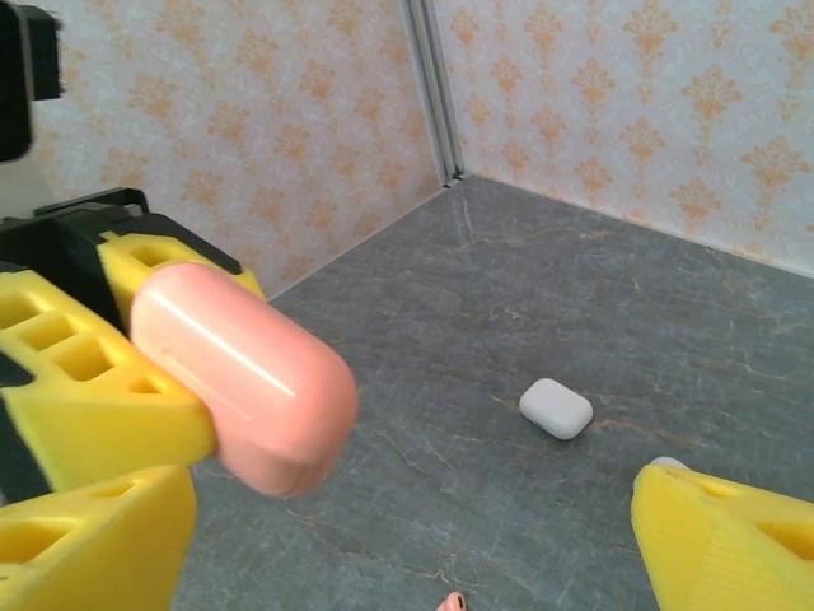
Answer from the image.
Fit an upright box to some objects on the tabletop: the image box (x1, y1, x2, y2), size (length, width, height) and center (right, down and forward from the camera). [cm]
1. white round object: [519, 379, 593, 440], [5.6, 4.2, 2.1], [13.2, 9.5, 44.0] cm

